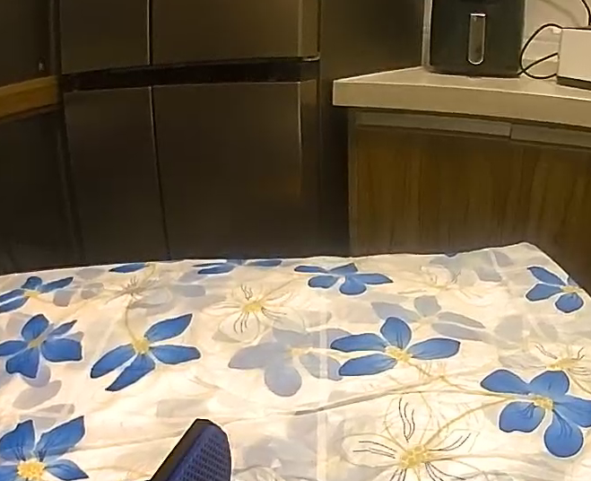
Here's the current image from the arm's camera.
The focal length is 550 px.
Please compare the flowered tablecloth @ 282,406 and the surface at 186,184 and say which is nearer to the camera. Answer in JSON.
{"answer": "flowered tablecloth @ 282,406"}
Please compare the tall dark fridge @ 192,3 and the surface at 57,385 and say which is nearer to the camera. Answer in JSON.
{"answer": "surface at 57,385"}
Please compare the surface at 19,406 and the surface at 349,46 and say which is nearer to the camera. Answer in JSON.
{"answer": "surface at 19,406"}
